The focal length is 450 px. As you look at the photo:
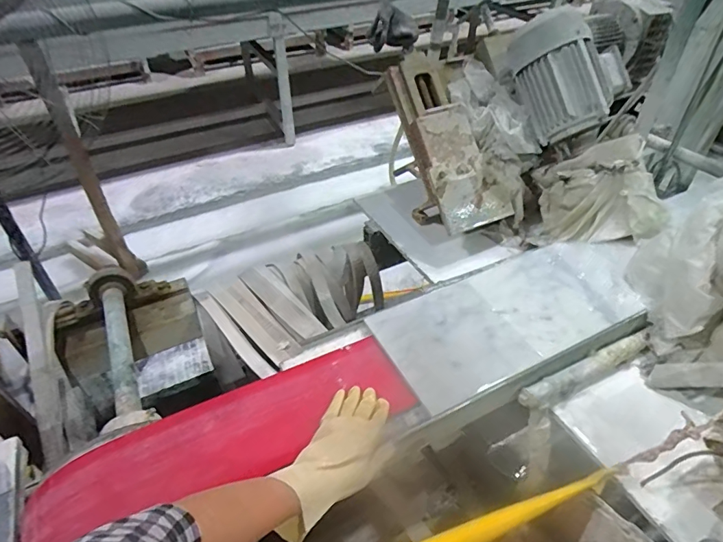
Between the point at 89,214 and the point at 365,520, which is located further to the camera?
the point at 89,214

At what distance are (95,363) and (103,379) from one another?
0.253 ft

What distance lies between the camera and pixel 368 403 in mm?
620

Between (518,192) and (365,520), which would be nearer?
(365,520)

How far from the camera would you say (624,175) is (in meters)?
0.87

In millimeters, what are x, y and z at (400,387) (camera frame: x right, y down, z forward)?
(56, 169, 659)

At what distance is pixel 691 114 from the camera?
56.60 inches

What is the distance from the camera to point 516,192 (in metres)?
0.98

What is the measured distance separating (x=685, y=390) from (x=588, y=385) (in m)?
0.14

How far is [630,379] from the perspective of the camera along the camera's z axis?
72.7 cm

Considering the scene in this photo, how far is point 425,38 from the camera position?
87.55 inches

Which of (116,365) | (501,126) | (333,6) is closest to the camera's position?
(116,365)

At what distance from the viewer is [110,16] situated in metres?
1.50

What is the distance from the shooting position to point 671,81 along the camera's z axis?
1.32 metres

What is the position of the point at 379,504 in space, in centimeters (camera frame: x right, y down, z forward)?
(3.2, 41.5, 80.7)

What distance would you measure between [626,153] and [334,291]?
2.694ft

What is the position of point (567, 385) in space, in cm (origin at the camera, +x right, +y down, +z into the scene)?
(31.7, 17.5, 69.7)

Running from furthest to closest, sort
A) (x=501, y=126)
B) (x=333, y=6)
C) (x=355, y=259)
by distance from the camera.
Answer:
(x=333, y=6)
(x=355, y=259)
(x=501, y=126)

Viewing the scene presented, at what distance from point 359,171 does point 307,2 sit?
40.48 inches

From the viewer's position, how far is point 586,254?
2.852 ft

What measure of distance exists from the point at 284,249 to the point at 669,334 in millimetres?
1825

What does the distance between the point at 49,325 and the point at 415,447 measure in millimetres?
904

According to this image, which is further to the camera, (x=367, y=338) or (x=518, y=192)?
(x=518, y=192)
